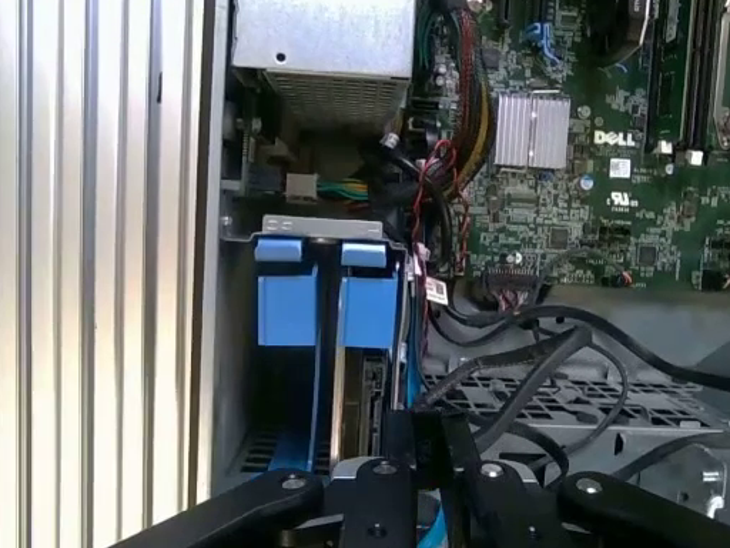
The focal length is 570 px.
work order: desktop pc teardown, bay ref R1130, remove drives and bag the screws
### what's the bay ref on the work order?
R1130

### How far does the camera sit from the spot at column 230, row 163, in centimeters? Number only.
21.9

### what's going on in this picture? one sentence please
a black gripper is reaching into an open dell computer case, with blue drive caddies, a bunch of cables and a green circuit board in view.

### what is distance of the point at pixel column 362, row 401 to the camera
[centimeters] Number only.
21.9

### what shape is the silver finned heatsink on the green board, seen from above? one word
rectangular

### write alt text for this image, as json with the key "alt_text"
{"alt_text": "view from above of a black gripper over the inside of an open desktop computer, with a green motherboard, loose cables and blue plastic brackets"}

